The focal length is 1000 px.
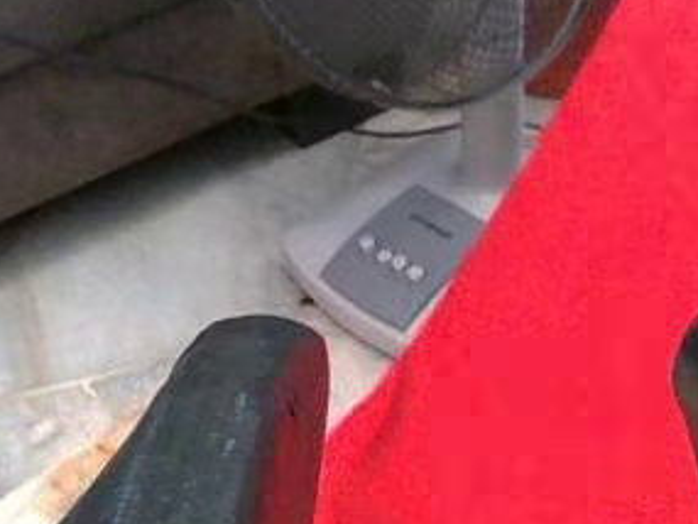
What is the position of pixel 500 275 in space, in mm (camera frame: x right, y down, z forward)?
(56, 5, 362)

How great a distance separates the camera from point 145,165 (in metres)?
0.98

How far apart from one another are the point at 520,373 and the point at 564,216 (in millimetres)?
58

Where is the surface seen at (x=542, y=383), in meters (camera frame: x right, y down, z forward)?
(0.068, 0.043, 0.341)

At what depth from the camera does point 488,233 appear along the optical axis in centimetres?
37.4

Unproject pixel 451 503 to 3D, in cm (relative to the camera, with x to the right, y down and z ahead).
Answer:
(3.9, 9.1, 36.7)

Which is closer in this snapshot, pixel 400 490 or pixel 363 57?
pixel 400 490

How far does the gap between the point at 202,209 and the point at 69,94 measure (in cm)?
18.1

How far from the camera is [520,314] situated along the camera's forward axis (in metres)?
0.35

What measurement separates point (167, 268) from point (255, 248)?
7.7 cm

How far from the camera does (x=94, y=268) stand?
0.89 m

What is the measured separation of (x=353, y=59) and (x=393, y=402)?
0.829 feet

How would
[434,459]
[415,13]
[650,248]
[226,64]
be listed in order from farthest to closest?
[226,64]
[415,13]
[434,459]
[650,248]

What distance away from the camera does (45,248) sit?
0.91 m

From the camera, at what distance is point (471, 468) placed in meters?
0.36

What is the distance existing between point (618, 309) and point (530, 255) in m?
0.04

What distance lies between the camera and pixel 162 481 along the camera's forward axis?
69 mm

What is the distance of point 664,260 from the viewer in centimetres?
31.2

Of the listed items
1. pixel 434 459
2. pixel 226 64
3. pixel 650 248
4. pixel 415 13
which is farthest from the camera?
pixel 226 64

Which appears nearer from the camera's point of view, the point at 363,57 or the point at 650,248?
the point at 650,248

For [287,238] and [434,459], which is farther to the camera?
[287,238]

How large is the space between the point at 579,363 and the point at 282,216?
59.8 centimetres

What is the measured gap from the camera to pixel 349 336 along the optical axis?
0.80m
